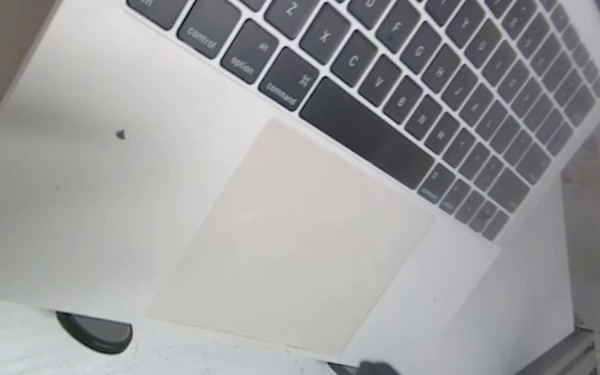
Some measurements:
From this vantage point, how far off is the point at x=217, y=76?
approx. 15.4 centimeters

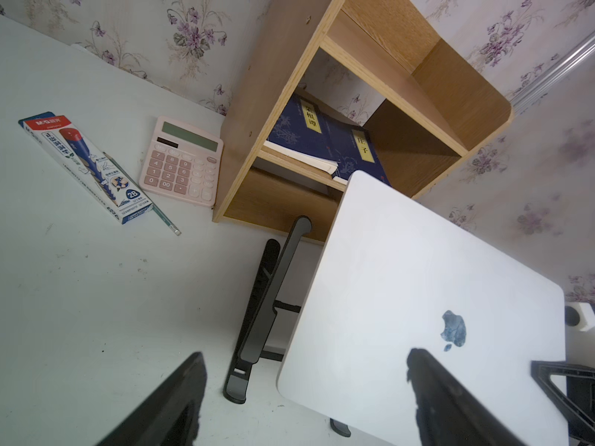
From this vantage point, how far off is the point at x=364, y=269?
approx. 22.1 centimeters

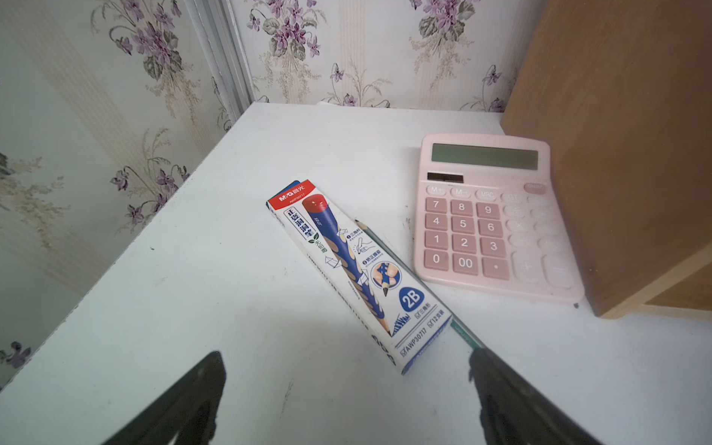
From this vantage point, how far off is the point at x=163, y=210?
approx. 26.3 centimeters

